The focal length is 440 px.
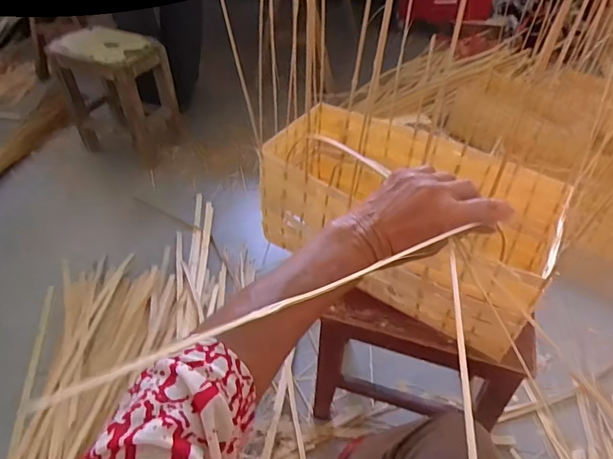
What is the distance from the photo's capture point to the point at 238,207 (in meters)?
1.41

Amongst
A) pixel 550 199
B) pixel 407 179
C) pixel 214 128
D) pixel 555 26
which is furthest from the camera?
pixel 555 26

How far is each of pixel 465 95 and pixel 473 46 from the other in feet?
2.13

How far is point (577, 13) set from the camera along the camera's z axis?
6.837 ft

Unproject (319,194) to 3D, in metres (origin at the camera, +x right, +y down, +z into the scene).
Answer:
(0.019, -0.049, 0.622)

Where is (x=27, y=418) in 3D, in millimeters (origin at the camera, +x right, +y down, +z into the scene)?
(-575, 389, 909)

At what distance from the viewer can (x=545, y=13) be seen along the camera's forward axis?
2.18 metres

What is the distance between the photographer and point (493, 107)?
1622 mm

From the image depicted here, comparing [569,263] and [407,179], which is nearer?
[407,179]

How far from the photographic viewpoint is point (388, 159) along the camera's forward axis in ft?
2.52

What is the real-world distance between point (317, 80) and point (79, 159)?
101.7cm

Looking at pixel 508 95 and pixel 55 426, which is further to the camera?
pixel 508 95

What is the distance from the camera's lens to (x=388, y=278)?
2.041 feet

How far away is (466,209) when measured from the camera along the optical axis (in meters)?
0.37

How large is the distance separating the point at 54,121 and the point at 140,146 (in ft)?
1.45

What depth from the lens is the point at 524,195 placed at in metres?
0.66

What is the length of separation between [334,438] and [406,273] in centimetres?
50.2

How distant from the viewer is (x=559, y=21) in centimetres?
214.6

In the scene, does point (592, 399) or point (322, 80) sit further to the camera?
point (322, 80)

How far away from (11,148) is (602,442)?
189.6cm

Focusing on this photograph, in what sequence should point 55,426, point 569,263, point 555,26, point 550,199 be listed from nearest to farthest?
point 550,199 → point 55,426 → point 569,263 → point 555,26

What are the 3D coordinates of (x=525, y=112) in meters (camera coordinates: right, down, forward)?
(0.754, -0.404, 1.517)

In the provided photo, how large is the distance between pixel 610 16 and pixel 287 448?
2262 millimetres
